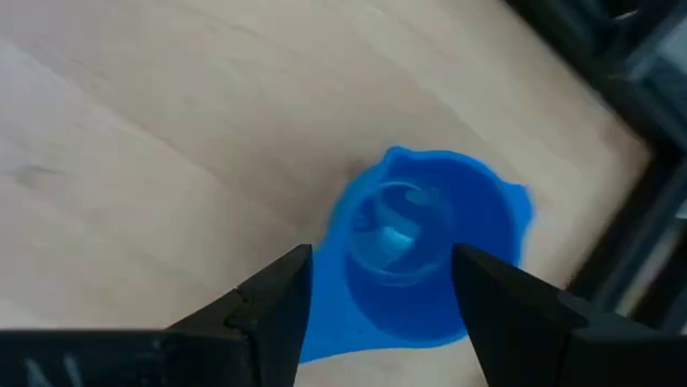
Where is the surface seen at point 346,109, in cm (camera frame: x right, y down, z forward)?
(0.2, -4.0, 17.2)

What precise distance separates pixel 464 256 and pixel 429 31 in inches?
5.02

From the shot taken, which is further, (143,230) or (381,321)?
(143,230)

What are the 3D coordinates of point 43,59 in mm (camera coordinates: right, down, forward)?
(-122, -55, 144)

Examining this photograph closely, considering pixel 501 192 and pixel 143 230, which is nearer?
pixel 501 192

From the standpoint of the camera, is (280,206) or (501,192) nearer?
(501,192)

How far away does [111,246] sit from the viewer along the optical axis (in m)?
0.16

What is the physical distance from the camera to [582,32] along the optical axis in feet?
0.58

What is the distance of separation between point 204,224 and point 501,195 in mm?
129

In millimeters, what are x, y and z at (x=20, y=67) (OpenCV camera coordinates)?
(-130, -51, 143)

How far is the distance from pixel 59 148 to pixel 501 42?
21.5cm

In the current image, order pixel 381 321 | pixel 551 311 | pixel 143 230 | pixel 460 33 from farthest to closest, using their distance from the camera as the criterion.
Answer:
1. pixel 460 33
2. pixel 143 230
3. pixel 381 321
4. pixel 551 311

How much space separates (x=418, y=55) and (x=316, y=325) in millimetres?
135

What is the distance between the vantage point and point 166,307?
164 mm

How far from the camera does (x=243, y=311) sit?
6.5 cm

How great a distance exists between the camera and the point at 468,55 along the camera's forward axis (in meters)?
0.18

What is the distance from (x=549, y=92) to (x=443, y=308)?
0.14 metres

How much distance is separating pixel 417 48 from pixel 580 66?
93 mm

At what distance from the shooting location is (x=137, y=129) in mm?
154

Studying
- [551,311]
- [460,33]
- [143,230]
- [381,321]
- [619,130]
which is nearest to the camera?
[551,311]

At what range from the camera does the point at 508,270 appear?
3.31 inches

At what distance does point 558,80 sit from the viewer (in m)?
0.19

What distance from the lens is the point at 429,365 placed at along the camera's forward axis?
198 mm
